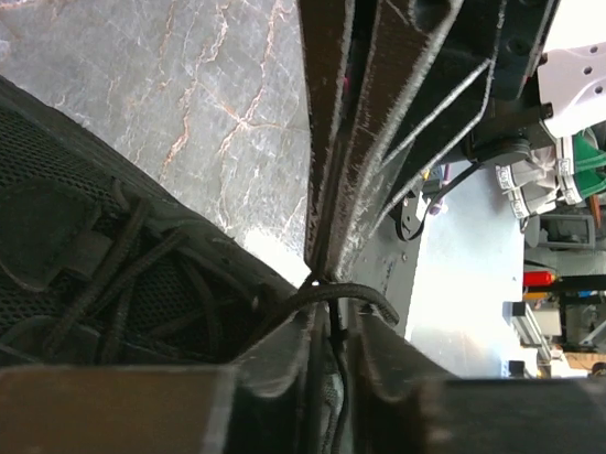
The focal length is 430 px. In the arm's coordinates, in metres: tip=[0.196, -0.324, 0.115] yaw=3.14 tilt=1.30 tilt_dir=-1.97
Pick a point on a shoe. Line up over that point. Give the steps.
Shoe: pixel (103, 271)
Spot straight below the gripper: (156, 306)
Offset right in the image ≈ -0.066 m
Offset up in the image ≈ 0.003 m
Image right, in the arm's axes = (cos(yaw), sin(yaw)) = (cos(3.14), sin(3.14)) = (-1.000, 0.002)
Image up, in the arm's axes = (-sin(yaw), cos(yaw)) = (-0.002, -1.000)
Move = offset right · image right + offset up · image up = -0.066 · (-1.000, 0.002) + 0.003 · (-0.002, -1.000) = (0.066, -0.003) m
Target = tip + move = (0.196, -0.324) + (0.066, -0.003) = (0.262, -0.327) m
Length of the move = √(0.066² + (-0.003)²) = 0.066 m
Lined up already (within 0.02 m)? 0.066 ≥ 0.02, so no
